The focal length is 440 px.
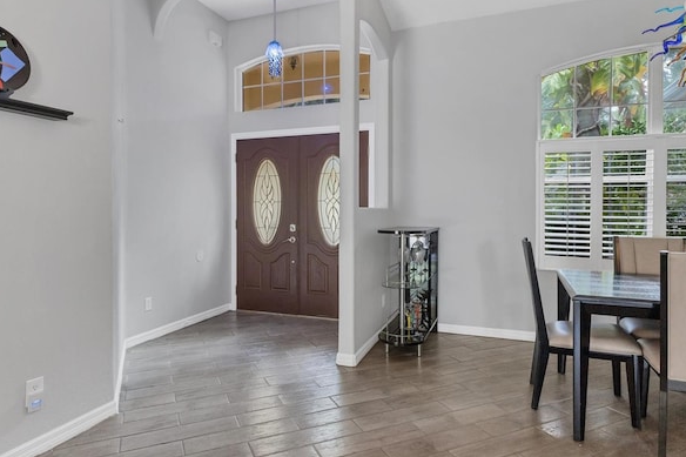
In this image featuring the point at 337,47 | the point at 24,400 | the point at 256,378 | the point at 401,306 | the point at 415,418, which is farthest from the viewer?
the point at 337,47

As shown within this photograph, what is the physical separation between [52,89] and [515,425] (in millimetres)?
3139

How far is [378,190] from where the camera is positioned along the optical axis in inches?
177

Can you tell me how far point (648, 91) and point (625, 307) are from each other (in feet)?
8.12

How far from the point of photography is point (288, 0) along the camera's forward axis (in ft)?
15.7

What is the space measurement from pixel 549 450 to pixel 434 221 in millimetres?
2485

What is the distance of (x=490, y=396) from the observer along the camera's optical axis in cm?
295

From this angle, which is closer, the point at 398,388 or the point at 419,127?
the point at 398,388

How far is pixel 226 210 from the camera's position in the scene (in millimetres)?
5354

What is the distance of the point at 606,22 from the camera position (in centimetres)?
387

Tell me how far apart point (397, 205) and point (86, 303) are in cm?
299

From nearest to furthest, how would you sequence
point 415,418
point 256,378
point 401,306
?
point 415,418 < point 256,378 < point 401,306

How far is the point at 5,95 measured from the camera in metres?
2.04

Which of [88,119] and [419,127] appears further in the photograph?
[419,127]

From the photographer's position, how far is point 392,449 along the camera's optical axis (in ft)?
7.56

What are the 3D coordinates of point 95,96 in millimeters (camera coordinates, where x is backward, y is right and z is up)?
(-2532, -1440, 766)

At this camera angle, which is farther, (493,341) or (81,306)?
(493,341)

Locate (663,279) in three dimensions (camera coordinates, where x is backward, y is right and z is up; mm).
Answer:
(-2127, 1515, -238)

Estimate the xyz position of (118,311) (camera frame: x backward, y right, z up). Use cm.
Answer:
(-326, -167, -62)

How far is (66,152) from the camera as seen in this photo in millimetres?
2356

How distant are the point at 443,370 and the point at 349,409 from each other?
986 mm

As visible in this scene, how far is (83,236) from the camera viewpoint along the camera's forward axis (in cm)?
249

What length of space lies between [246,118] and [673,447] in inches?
189
